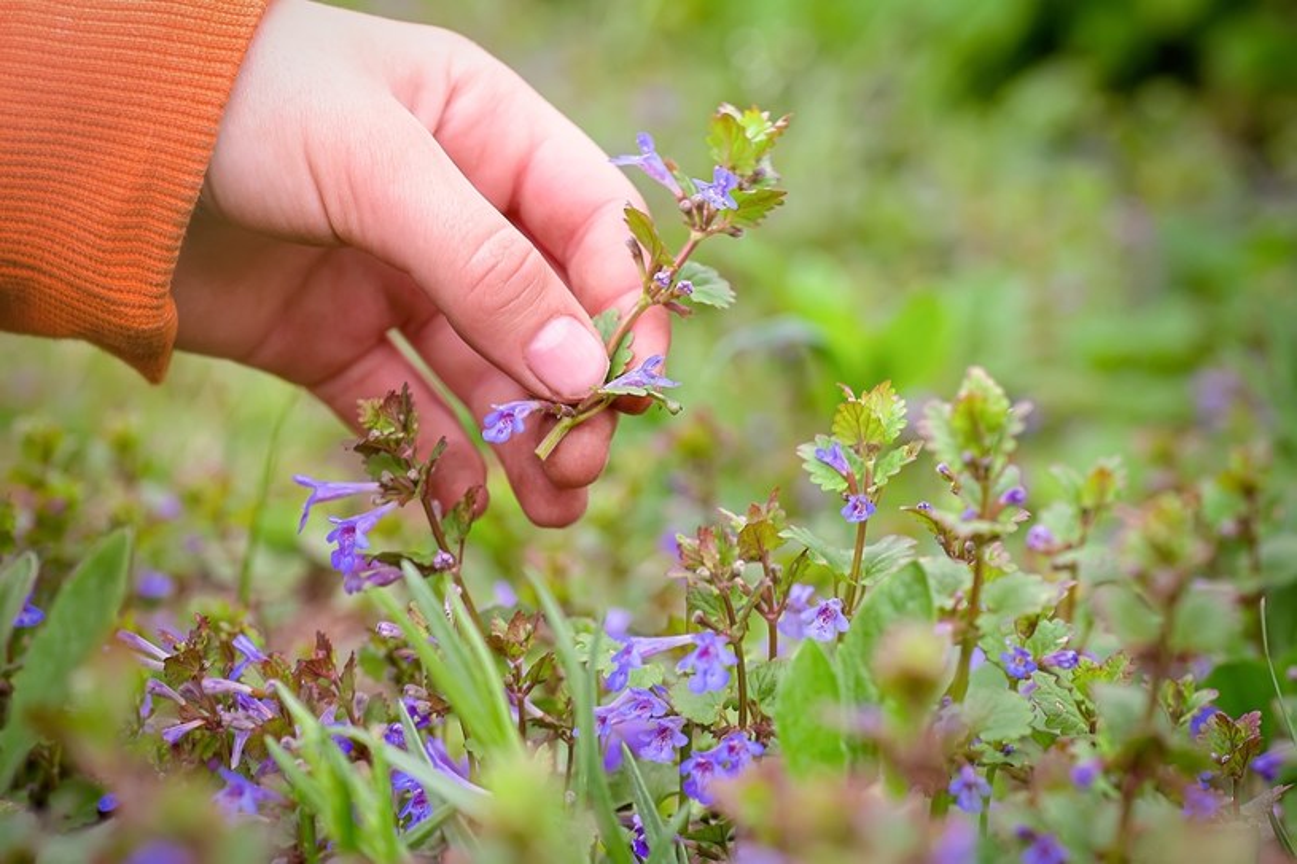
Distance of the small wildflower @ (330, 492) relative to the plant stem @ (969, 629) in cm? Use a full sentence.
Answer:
The actual distance between the plant stem @ (969, 629) and the small wildflower @ (330, 492) is close to 13.3 centimeters.
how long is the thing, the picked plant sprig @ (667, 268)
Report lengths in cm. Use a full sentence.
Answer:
The physical length of the picked plant sprig @ (667, 268) comes to roughly 7.9 centimeters.
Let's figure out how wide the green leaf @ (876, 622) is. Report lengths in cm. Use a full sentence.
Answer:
For the green leaf @ (876, 622), the width is 1.3 centimeters.
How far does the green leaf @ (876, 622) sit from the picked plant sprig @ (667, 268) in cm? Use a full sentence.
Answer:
The real-world distance between the picked plant sprig @ (667, 268) and the green leaf @ (876, 622) is approximately 8.9 centimeters.
